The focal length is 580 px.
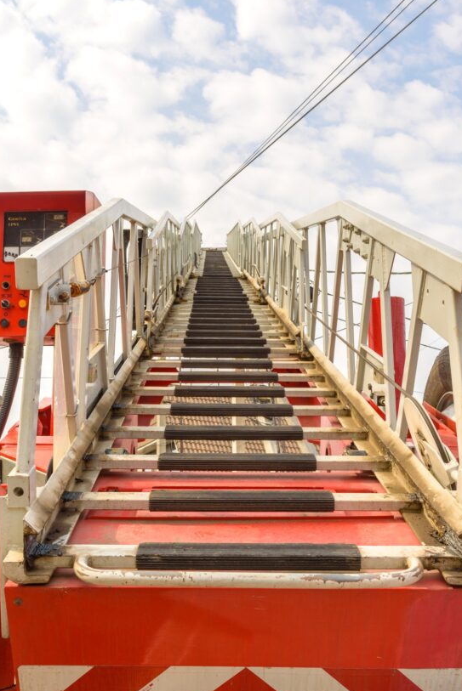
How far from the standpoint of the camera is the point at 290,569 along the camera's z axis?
2141 millimetres

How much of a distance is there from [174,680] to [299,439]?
1627 millimetres

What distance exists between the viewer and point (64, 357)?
279 centimetres

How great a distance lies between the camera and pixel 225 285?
11413 millimetres

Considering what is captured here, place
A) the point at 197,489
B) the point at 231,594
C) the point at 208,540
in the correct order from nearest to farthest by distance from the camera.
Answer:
1. the point at 231,594
2. the point at 208,540
3. the point at 197,489

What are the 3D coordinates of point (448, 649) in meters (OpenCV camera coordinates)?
(0.78, 1.09, 2.12)

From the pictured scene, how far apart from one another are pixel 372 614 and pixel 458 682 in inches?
17.2

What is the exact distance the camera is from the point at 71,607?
2036 millimetres

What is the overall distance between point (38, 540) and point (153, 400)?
250 cm

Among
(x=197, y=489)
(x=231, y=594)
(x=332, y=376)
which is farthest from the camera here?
(x=332, y=376)

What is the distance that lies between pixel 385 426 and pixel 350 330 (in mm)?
1162

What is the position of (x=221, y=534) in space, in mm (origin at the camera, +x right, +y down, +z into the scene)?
(-40, 791, 2456)

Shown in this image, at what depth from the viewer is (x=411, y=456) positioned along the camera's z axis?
2.94m

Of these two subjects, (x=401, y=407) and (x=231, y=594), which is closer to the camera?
(x=231, y=594)

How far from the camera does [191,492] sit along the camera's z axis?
268 cm

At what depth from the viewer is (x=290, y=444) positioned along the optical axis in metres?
7.08

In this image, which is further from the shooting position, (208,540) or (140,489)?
(140,489)

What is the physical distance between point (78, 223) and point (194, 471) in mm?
1440

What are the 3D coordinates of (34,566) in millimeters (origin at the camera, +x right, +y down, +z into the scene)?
(-705, 793, 2090)

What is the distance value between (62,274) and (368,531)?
1765 millimetres

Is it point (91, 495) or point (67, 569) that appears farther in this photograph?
point (91, 495)

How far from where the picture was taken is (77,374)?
312cm

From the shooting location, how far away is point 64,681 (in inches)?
82.3
